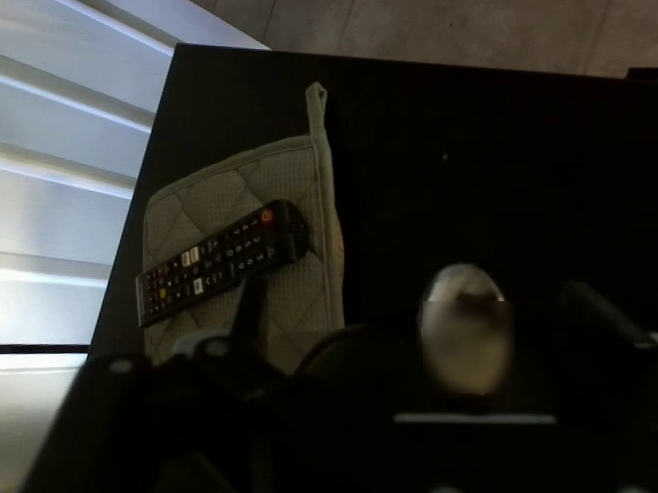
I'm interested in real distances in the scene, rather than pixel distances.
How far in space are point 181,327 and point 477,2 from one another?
109.9 cm

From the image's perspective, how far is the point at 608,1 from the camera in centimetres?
103.6

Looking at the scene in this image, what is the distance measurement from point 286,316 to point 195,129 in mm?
214

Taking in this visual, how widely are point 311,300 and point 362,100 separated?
5.51 inches

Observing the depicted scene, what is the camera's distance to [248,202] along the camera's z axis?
1.286ft

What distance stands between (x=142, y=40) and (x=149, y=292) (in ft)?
2.942

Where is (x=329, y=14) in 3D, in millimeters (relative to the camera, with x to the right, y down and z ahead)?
(-1, -657, 1513)

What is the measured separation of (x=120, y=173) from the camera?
1075mm

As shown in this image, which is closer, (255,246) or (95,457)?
(95,457)

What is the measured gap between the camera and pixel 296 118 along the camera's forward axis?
399mm

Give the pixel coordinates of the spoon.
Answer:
(466, 343)

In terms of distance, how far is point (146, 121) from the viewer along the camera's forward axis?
112.7 centimetres

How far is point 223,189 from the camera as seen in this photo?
0.411 meters

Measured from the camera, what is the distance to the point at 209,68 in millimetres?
477

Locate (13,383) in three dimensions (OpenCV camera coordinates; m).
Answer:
(-0.482, 0.209, 0.802)

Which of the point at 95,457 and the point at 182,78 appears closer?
the point at 95,457

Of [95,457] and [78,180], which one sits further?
[78,180]

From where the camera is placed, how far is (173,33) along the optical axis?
1.194 meters
